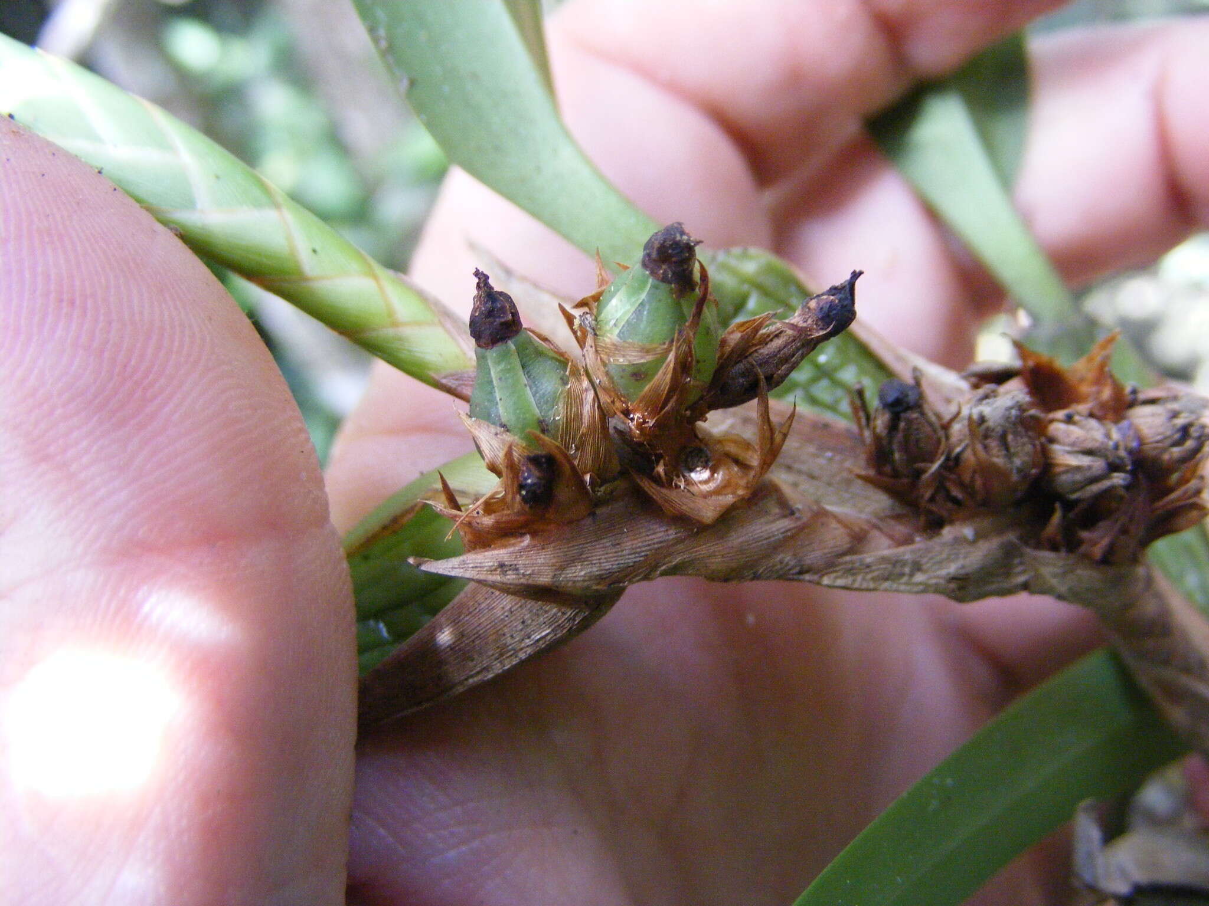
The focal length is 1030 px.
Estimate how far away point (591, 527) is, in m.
0.079
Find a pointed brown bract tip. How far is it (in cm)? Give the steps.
Location: (1076, 381)
Edge pixels: (1020, 370), (1128, 391)
Apparent span = sqrt((1128 - 1020)^2 + (391 - 370)^2) = 110 px
Real span: about 1.1 cm
Distance = focal length * real span / apparent span = 1030 * 1.1 / 110 = 10.3 cm
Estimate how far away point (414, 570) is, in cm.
9.4
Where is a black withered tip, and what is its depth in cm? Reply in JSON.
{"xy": [492, 314], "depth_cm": 7.2}
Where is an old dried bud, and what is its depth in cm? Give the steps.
Location: (777, 345)
Edge pixels: (702, 397), (862, 272)
Apparent span = sqrt((862 - 702)^2 + (397 - 272)^2) = 203 px
Real span: about 1.5 cm
Distance = focal length * real span / apparent span = 1030 * 1.5 / 203 = 7.6 cm
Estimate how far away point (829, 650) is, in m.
0.139
